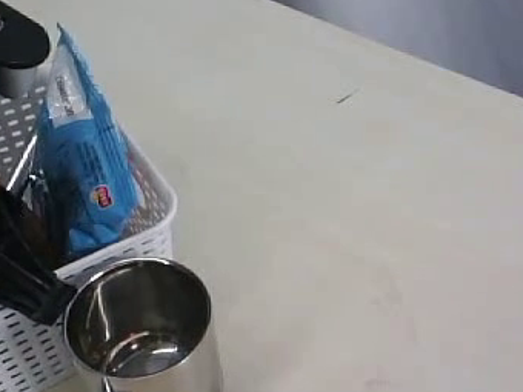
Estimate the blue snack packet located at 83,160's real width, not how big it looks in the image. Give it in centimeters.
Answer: Approximately 4.4 centimeters.
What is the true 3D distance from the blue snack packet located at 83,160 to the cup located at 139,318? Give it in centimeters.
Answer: approx 8.3 centimeters
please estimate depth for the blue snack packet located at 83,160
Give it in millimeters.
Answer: About 363 millimeters from the camera.
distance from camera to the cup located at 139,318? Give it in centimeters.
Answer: Around 38.2 centimeters.
